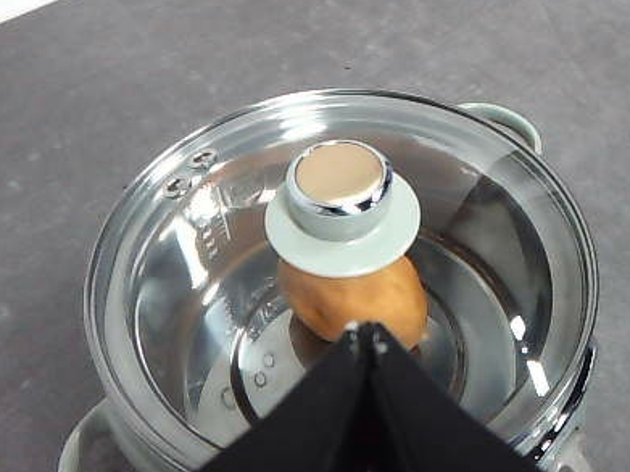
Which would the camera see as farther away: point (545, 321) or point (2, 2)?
point (2, 2)
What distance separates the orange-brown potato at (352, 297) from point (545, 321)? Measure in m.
0.094
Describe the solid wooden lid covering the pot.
The lid isn't solid wood; it is see-through with a metal rim.
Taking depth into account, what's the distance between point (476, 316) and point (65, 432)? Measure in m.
0.259
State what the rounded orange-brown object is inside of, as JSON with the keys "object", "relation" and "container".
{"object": "rounded orange-brown object", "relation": "in", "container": "pot"}
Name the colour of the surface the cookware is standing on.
The surface is grey.
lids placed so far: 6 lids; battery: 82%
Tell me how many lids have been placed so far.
6 lids
